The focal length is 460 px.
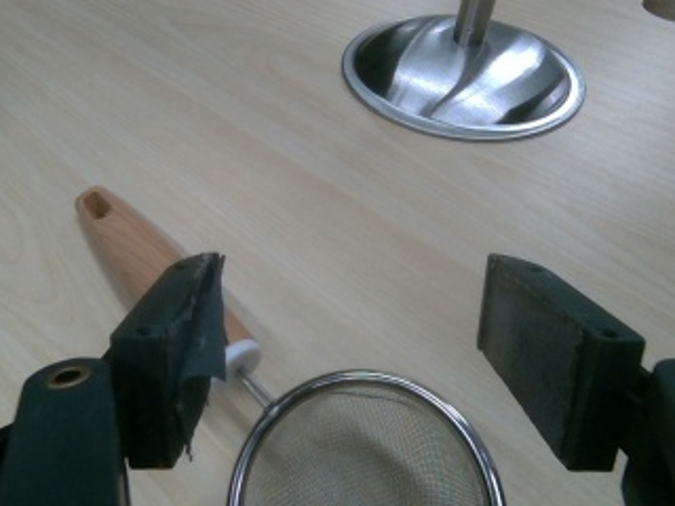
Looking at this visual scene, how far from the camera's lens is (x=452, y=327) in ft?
0.58

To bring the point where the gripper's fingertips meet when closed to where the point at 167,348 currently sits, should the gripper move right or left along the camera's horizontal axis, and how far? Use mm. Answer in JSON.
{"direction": "left", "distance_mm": 27}

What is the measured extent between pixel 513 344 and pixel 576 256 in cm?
13.1

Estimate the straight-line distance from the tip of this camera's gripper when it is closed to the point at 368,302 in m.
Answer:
0.07

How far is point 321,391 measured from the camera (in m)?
0.16

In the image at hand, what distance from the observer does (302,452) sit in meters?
0.15

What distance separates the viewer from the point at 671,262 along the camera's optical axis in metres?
0.20

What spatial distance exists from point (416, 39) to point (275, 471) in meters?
0.27

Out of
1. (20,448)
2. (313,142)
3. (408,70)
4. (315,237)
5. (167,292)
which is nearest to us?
(20,448)

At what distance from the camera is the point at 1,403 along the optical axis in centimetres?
15.3

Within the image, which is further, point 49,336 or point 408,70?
point 408,70

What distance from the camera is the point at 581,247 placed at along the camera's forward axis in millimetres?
206

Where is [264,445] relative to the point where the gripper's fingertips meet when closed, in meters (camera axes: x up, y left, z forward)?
(-0.056, 0.025, 0.035)

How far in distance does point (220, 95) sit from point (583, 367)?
248 millimetres

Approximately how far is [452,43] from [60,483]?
0.30m

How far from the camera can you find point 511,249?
0.20 m

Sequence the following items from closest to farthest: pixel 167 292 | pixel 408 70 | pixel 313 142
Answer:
pixel 167 292
pixel 313 142
pixel 408 70

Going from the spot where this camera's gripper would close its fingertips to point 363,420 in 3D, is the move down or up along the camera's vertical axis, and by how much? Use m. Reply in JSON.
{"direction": "down", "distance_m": 0.050}

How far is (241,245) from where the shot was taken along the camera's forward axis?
0.654 feet

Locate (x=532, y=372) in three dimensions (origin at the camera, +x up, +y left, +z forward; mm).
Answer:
(-22, -35, 86)

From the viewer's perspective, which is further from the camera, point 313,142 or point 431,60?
point 431,60

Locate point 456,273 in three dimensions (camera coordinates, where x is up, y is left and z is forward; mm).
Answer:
(-8, -49, 195)

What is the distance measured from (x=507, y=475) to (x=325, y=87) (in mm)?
222

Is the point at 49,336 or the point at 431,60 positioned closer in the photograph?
the point at 49,336

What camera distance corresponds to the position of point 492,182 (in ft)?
0.75

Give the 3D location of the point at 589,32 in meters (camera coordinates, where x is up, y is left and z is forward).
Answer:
(0.154, -0.175, 0.329)

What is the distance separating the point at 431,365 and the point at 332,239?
2.71 inches
